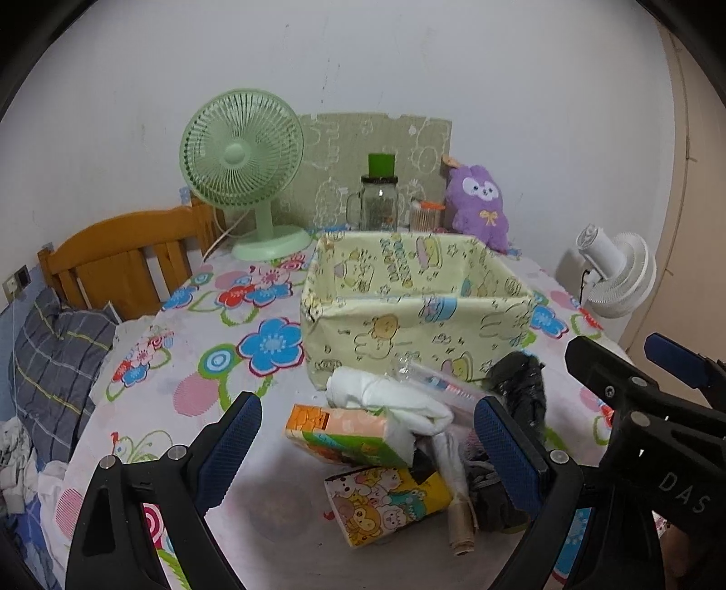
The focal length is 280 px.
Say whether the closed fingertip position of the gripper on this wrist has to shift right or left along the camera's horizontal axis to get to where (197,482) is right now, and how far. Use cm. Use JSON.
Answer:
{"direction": "left", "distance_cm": 4.6}

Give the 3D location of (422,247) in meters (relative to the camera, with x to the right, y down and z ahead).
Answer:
(0.069, -0.084, 0.327)

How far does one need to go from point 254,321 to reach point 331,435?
9.24 inches

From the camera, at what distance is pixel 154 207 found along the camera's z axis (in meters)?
0.55

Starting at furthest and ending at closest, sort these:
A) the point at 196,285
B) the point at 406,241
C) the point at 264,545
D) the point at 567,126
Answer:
the point at 567,126, the point at 196,285, the point at 406,241, the point at 264,545

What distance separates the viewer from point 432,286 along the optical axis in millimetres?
353

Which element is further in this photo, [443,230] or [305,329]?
[443,230]

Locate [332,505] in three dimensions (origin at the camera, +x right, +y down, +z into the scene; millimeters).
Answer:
(-21, 121, 149)

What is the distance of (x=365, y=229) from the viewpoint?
528 millimetres

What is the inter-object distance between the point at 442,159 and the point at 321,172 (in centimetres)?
28.8

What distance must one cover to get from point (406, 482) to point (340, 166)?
0.62 m

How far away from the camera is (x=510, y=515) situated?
0.419 feet

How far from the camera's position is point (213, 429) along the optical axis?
7.8cm

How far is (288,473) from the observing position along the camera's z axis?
0.18 m

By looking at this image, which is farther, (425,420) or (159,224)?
(159,224)

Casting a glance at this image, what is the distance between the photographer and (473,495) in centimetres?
15.0

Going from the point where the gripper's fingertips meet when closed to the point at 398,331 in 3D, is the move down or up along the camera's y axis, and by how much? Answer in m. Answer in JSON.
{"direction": "up", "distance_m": 0.024}

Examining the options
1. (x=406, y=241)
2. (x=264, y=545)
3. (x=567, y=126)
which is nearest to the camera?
(x=264, y=545)

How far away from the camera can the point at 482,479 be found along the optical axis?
0.499ft

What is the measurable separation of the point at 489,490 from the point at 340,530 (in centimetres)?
10.3

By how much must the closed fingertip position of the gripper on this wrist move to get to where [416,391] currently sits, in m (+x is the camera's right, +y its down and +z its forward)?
(0.034, 0.015, 0.050)

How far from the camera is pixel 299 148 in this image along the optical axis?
0.38 meters

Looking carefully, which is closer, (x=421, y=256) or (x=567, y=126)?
(x=421, y=256)

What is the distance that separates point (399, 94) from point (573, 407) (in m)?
0.67

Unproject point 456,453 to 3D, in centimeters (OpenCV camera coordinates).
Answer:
(6.3, 9.4, 17.1)

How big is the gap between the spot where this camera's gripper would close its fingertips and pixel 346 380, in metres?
0.05

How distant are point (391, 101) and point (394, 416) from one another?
638 mm
